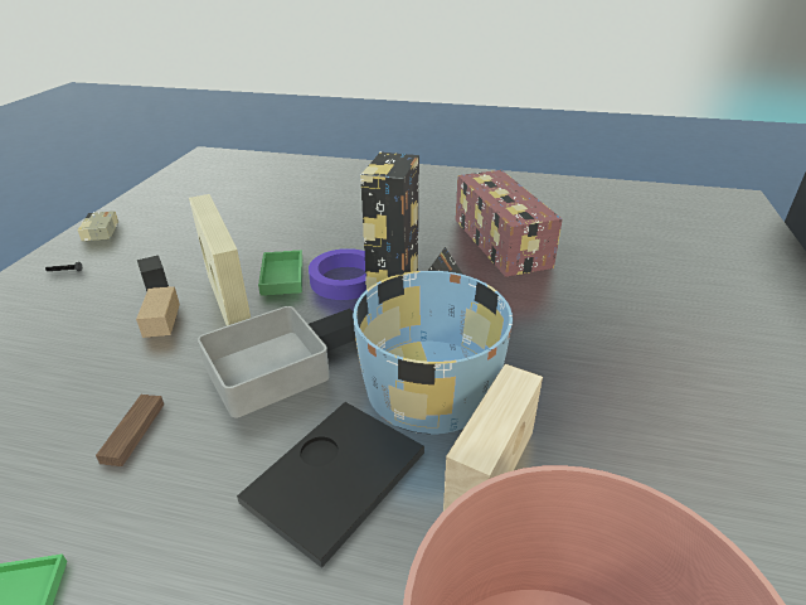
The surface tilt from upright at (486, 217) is 0 deg.
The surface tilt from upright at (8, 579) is 89 deg.
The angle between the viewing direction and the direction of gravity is 55 deg.
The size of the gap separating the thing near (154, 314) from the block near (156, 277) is 44 millimetres.
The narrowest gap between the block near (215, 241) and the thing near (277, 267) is 29 millimetres.
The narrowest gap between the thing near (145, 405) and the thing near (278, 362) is 55 millimetres.
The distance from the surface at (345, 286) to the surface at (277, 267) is 140 millimetres.
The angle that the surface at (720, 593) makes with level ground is 89 deg.
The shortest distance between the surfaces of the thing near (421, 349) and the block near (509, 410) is 6 millimetres.
